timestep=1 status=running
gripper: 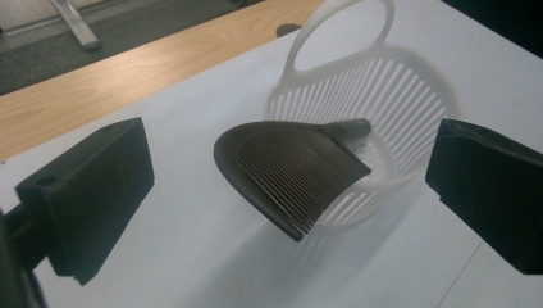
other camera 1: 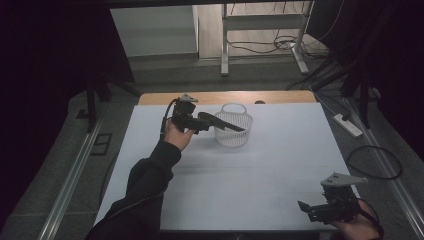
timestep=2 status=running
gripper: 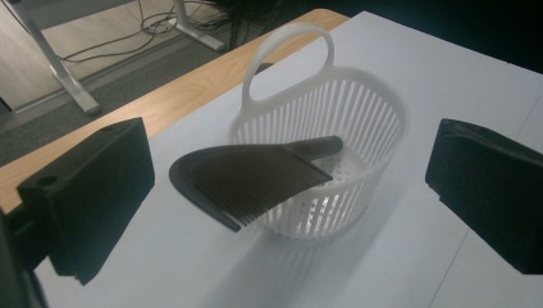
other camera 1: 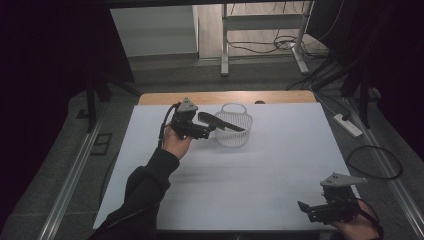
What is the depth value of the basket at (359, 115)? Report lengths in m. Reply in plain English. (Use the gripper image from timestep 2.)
The scene depth at the basket at (359, 115) is 0.259 m.
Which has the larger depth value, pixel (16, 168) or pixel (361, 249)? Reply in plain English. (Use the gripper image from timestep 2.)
Of pixel (16, 168) and pixel (361, 249), the more remote from the camera is pixel (16, 168).
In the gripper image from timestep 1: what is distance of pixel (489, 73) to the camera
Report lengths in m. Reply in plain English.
Pixel (489, 73) is at a depth of 0.358 m.
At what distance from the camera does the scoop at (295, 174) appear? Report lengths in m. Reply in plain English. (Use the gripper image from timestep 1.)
The distance from the camera to the scoop at (295, 174) is 0.110 m.
